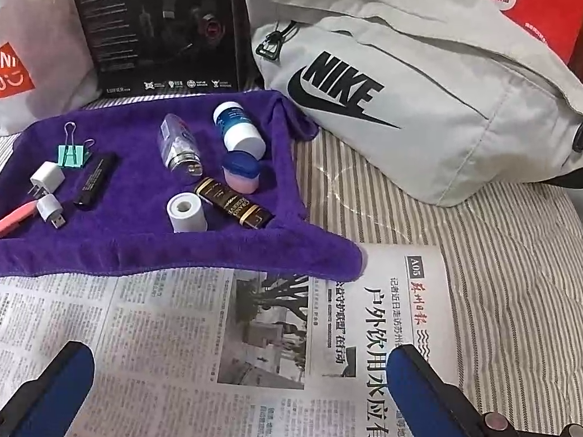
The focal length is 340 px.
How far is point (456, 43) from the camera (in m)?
0.20
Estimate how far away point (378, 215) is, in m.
0.30
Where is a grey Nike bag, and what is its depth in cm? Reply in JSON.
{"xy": [406, 64], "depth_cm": 24.1}
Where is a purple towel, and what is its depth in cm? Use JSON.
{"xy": [126, 236], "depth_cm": 25.4}
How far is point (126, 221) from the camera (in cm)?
30.7
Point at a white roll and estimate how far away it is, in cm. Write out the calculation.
Position in the image: (185, 208)
Opposite edges: (169, 218), (202, 210)
Apparent size = √((202 − 169)² + (218 − 210)²) = 34 px
Real size ≈ 2.7 cm
Distance = focal length × real size / apparent size = 340 × 2.7 / 34 = 27.0 cm
